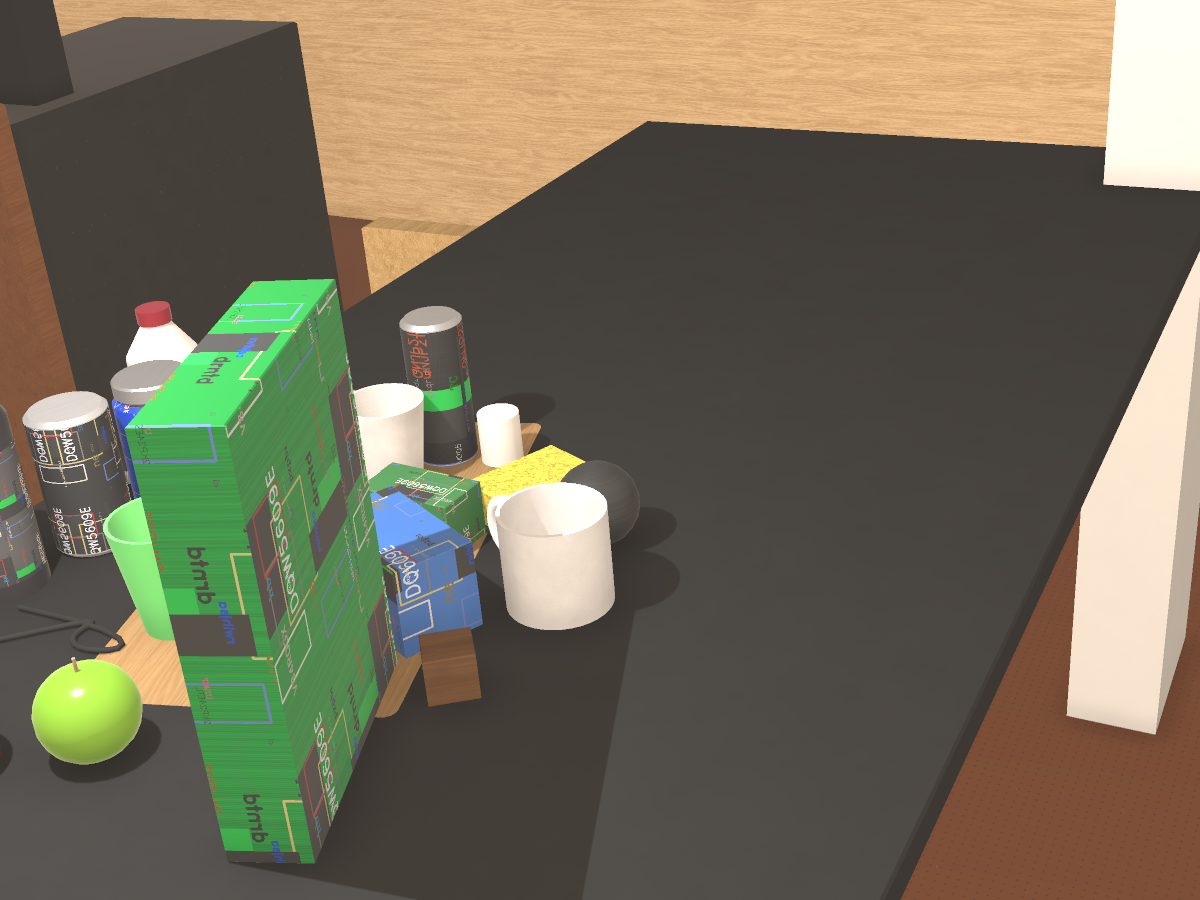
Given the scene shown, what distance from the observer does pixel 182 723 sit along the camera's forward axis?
1.059 meters

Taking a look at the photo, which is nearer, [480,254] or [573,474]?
[573,474]

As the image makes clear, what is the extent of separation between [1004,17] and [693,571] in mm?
2603

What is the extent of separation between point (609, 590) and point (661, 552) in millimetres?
85

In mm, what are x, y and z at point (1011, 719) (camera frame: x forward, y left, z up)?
(2279, -598, -392)

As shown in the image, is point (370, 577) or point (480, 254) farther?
point (480, 254)

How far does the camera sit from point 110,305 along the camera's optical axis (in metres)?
3.095

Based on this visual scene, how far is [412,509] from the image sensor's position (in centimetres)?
115.6

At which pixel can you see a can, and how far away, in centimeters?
(77, 468), 123.7 centimeters

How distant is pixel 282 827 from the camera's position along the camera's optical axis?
35.89 inches

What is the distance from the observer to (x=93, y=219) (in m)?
3.023

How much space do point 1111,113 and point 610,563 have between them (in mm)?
1067

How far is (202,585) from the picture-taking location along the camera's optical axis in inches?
33.06

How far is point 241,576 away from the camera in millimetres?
834

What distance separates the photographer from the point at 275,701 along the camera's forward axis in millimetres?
870

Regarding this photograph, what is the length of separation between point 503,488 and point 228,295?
2.314 metres

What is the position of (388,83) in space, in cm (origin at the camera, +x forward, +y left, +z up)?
(436.6, 58.9, 102.0)

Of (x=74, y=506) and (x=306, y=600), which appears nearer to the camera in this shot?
(x=306, y=600)
